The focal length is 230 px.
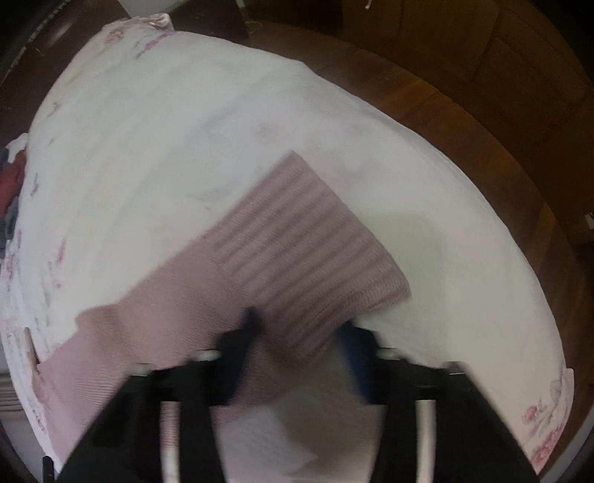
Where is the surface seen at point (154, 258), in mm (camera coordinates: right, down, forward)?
(-87, 4, 122)

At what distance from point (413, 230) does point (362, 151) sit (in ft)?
0.172

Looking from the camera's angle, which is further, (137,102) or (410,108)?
(410,108)

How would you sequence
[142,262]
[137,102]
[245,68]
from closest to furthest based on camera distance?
[142,262]
[245,68]
[137,102]

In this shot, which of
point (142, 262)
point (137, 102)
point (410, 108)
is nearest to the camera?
point (142, 262)

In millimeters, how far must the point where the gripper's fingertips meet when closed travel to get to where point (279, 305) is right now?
27

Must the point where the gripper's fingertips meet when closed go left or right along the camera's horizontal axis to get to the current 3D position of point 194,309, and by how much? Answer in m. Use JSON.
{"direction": "left", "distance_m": 0.056}

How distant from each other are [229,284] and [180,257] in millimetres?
36

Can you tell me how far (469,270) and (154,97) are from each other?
0.988 feet

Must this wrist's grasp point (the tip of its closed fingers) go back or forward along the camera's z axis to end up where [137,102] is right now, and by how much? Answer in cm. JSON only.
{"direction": "forward", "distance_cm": 4.1}

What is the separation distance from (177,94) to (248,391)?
237mm

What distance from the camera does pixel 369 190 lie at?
11.3 cm

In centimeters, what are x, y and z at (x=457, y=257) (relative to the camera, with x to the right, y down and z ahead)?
(8.7, 0.3, 9.9)

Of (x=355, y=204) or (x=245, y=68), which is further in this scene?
(x=245, y=68)

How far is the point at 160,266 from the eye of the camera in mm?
122

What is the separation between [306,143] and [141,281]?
0.444ft

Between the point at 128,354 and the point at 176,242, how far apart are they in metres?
0.088

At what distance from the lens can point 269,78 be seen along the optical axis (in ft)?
0.450

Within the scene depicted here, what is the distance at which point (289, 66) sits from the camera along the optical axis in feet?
0.460

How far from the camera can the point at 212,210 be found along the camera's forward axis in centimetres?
12.3

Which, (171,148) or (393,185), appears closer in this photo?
(393,185)

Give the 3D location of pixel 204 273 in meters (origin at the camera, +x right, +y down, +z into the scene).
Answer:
(-0.050, 0.012, 0.117)

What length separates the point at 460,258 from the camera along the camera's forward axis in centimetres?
9.9

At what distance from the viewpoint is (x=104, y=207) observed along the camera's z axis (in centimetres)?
14.5

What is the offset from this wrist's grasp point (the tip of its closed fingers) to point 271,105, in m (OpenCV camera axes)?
(-0.017, -0.135, 0.001)

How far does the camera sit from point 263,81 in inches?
5.39

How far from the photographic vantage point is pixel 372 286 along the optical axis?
99 mm
